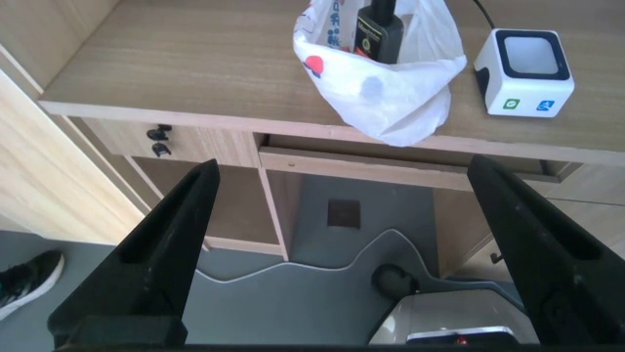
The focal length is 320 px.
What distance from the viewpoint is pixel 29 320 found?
98.8 centimetres

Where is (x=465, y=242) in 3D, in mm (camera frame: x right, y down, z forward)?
(400, 151, 843)

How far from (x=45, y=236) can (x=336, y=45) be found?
3.585 feet

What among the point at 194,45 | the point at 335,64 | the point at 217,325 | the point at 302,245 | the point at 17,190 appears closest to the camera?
the point at 335,64

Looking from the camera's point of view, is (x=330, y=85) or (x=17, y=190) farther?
(x=17, y=190)

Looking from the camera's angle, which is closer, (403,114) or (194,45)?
(403,114)

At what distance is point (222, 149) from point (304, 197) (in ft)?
2.168

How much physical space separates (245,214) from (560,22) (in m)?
0.886

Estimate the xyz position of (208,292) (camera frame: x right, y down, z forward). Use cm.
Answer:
(-32.9, 34.3, 101.8)

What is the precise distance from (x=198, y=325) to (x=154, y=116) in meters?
0.730

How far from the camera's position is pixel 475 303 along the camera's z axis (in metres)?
0.793

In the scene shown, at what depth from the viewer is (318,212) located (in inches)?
45.45

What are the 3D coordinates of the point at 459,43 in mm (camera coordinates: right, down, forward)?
(231, -221, 503)

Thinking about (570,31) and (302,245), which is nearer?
(570,31)

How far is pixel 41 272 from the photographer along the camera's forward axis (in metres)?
1.057

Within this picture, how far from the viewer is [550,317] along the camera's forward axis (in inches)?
3.28

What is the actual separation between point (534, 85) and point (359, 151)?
0.844 feet

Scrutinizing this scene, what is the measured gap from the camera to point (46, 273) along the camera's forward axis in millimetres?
1054

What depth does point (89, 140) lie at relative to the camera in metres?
0.583

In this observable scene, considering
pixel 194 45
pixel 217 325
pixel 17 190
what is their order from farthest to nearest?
1. pixel 217 325
2. pixel 17 190
3. pixel 194 45

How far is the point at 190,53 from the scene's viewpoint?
537 millimetres

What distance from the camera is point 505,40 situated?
45.0 centimetres

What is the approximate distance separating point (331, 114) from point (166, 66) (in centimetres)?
28.7
